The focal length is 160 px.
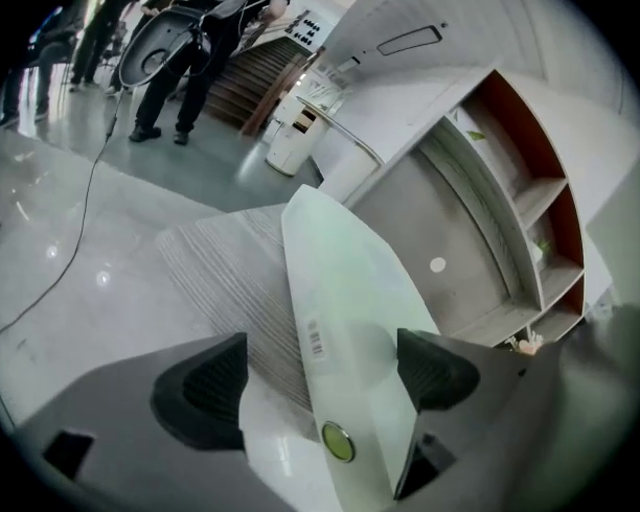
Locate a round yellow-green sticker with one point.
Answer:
(338, 444)

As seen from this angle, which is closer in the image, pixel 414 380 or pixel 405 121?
pixel 414 380

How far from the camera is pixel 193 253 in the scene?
11.6cm

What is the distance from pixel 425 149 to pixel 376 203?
0.198 meters

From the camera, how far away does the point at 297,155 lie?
145.4 centimetres

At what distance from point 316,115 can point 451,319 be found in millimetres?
1792

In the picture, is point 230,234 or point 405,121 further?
point 405,121

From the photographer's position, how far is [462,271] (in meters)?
0.395

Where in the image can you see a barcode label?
(316, 340)

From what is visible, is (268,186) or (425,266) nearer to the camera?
(425,266)

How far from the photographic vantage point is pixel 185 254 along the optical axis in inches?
4.35

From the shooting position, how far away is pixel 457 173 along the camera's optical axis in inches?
12.03

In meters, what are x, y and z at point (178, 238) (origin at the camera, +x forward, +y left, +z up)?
(0.112, 0.126, 0.016)

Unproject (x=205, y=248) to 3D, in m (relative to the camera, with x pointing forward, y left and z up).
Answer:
(0.126, 0.105, 0.007)

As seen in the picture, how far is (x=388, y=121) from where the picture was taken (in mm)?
1505

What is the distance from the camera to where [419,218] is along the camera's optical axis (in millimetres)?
401

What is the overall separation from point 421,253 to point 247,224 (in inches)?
18.72

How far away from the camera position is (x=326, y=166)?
2.349 metres

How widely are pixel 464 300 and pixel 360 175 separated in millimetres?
1206
